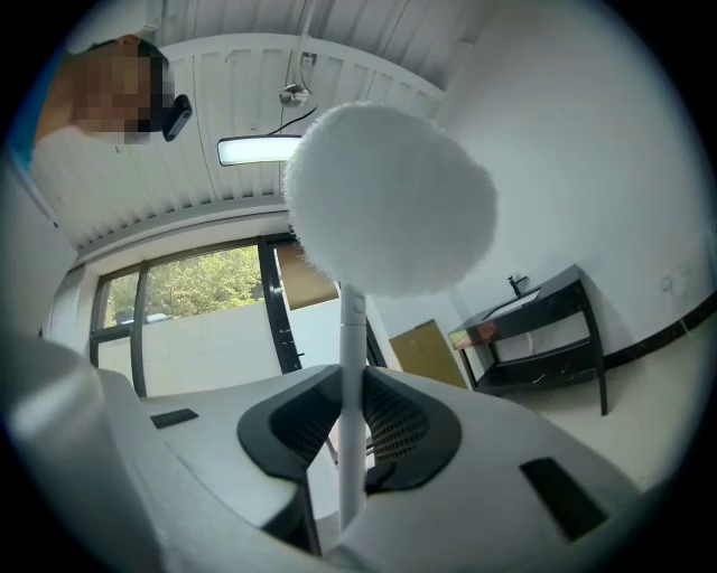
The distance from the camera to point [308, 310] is 184 centimetres.
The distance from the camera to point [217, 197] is 154 centimetres.
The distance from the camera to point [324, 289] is 202 centimetres.
